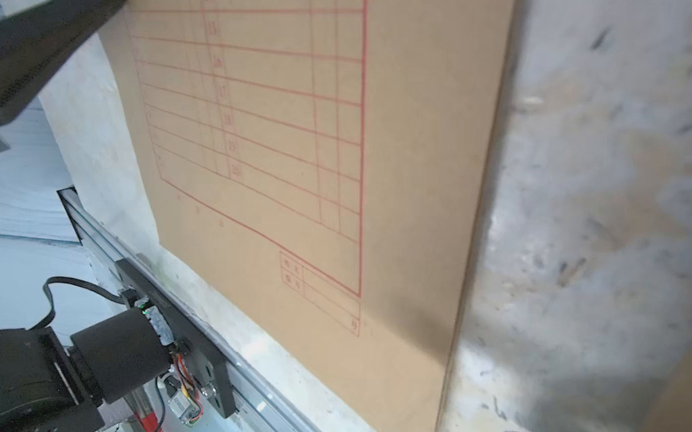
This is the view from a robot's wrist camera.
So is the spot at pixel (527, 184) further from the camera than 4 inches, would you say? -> no
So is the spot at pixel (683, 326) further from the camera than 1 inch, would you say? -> yes
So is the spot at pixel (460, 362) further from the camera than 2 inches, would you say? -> yes
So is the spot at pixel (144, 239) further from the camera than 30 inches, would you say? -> no
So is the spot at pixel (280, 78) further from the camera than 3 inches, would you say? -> yes
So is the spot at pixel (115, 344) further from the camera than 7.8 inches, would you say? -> yes
